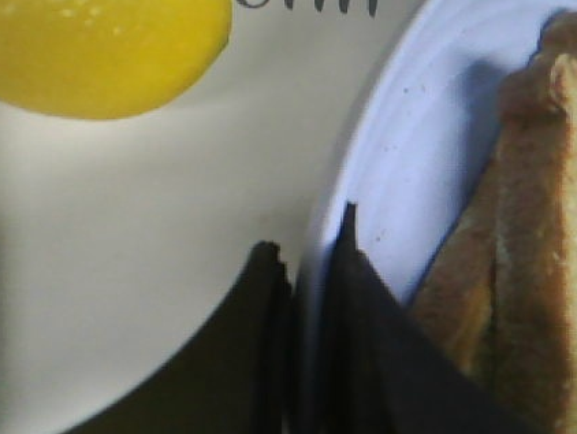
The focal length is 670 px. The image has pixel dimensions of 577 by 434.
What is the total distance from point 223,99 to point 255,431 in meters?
0.158

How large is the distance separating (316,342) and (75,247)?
10.3cm

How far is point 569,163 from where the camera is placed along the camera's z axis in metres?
0.152

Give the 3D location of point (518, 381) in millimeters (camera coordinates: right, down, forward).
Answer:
(51, 36, 151)

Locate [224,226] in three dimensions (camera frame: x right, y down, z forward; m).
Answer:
(-0.020, 0.003, 0.211)

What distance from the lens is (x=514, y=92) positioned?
16.6 cm

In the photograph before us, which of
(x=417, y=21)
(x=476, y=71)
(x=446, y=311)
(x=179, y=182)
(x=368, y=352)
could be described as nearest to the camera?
(x=368, y=352)

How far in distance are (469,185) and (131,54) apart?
9.6cm

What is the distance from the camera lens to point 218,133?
8.37 inches

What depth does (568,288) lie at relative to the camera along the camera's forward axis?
14.7 centimetres

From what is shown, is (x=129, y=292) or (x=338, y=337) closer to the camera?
(x=338, y=337)

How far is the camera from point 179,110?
208 millimetres

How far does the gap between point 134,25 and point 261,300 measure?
8.1 cm

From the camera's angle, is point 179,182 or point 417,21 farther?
point 179,182

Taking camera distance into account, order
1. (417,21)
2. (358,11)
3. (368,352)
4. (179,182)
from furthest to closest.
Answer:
(358,11) → (179,182) → (417,21) → (368,352)

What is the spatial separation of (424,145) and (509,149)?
2.1 centimetres

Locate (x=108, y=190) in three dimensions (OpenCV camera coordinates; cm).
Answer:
(-5.2, -0.8, 19.6)

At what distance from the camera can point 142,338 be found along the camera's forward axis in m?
0.197

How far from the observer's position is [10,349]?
183 mm

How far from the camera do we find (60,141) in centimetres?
19.2

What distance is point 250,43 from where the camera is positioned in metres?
0.220

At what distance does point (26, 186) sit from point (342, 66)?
112mm
